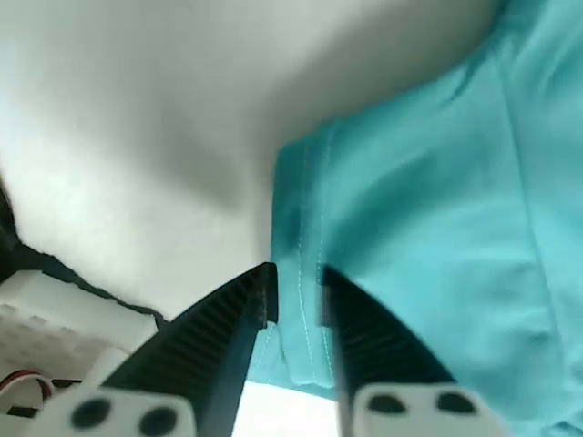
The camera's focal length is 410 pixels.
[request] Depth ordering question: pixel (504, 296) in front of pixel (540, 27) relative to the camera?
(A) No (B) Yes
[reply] A
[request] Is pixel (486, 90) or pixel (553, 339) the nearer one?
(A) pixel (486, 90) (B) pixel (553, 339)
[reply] A
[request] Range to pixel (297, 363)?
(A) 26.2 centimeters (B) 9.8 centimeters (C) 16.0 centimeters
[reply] C
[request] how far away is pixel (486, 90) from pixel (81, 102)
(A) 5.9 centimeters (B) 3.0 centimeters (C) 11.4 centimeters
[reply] C
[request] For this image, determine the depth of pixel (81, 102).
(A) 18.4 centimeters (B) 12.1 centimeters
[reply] B
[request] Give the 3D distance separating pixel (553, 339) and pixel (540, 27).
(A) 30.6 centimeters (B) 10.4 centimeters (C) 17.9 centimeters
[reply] B
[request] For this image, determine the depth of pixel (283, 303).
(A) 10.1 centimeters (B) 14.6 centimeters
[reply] B
